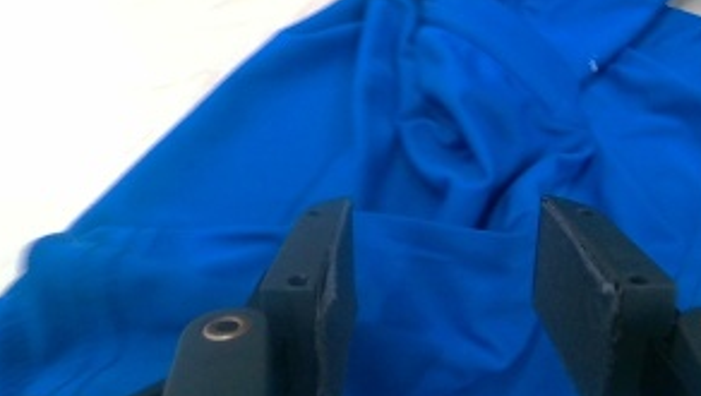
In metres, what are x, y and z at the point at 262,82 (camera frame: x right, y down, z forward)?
(-0.032, -0.043, 0.200)

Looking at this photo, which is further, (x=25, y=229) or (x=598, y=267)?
(x=25, y=229)

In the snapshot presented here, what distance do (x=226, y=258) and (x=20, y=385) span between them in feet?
0.17

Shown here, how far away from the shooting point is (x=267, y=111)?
195 mm

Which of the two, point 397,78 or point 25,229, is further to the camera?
point 397,78

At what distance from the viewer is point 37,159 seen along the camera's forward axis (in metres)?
0.18

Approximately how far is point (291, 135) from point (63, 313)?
9.2 cm

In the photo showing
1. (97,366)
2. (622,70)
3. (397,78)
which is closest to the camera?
(97,366)

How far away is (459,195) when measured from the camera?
0.17 meters

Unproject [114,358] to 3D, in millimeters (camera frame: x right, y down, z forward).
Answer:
(-57, 39, 130)

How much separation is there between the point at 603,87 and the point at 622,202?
0.06m

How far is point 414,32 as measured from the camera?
0.671ft

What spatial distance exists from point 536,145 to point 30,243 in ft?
0.56

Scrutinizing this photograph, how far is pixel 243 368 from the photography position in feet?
0.20

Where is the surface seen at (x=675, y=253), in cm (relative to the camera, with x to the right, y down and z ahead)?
(11.3, 1.9, 17.0)

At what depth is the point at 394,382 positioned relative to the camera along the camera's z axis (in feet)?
0.44

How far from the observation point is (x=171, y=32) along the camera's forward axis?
0.22m

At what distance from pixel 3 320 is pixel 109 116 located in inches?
3.59

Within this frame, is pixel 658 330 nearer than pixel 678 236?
Yes

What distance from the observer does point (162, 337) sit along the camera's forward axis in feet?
0.44

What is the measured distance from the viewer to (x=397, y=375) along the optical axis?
0.436ft

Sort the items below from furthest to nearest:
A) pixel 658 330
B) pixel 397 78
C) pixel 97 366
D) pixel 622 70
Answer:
1. pixel 622 70
2. pixel 397 78
3. pixel 97 366
4. pixel 658 330

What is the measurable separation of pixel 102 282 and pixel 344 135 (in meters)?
0.09
